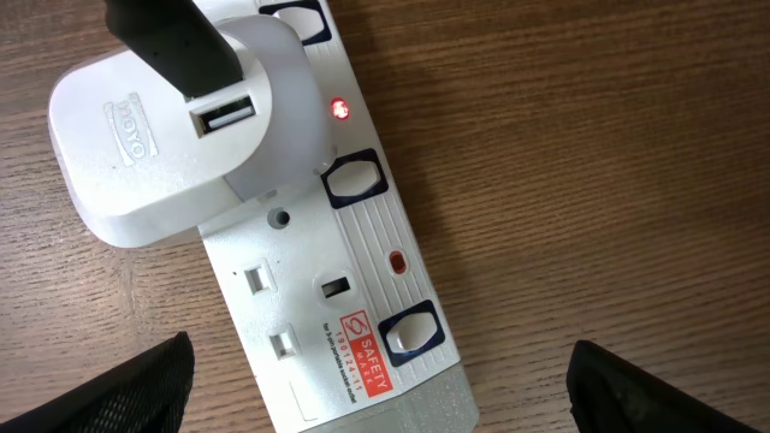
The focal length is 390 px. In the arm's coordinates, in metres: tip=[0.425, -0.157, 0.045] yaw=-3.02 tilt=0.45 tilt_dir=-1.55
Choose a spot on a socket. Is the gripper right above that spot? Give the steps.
Socket: pixel (349, 301)
Going straight down, the gripper lands at: (377, 326)
Error right in the image ≈ -0.009 m
Error up in the image ≈ 0.008 m
Image right, in the arm's axes = (cos(yaw), sin(yaw)) = (cos(-3.02), sin(-3.02)) = (-0.993, -0.121)
Image up, in the arm's axes = (-sin(yaw), cos(yaw)) = (0.121, -0.993)
Move = error right × image right + error up × image up = -0.009 × (-0.993, -0.121) + 0.008 × (0.121, -0.993) = (0.010, -0.007) m
Goal = tip + move = (0.425, -0.157) + (0.010, -0.007) = (0.435, -0.164) m
Length of the move = √(0.010² + (-0.007)²) = 0.012 m
Lined up (within 0.02 m)? 0.012 < 0.02, so yes
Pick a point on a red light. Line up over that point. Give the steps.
Red light: pixel (341, 111)
Going straight down, the gripper lands at: (377, 326)
Error right in the image ≈ -0.012 m
Error up in the image ≈ 0.068 m
Image right, in the arm's axes = (cos(yaw), sin(yaw)) = (cos(-3.02), sin(-3.02)) = (-0.993, -0.121)
Image up, in the arm's axes = (-sin(yaw), cos(yaw)) = (0.121, -0.993)
Move = error right × image right + error up × image up = -0.012 × (-0.993, -0.121) + 0.068 × (0.121, -0.993) = (0.020, -0.066) m
Goal = tip + move = (0.425, -0.157) + (0.020, -0.066) = (0.445, -0.223) m
Length of the move = √(0.020² + (-0.066)²) = 0.069 m
Lined up already (within 0.02 m)? 0.069 ≥ 0.02, so no
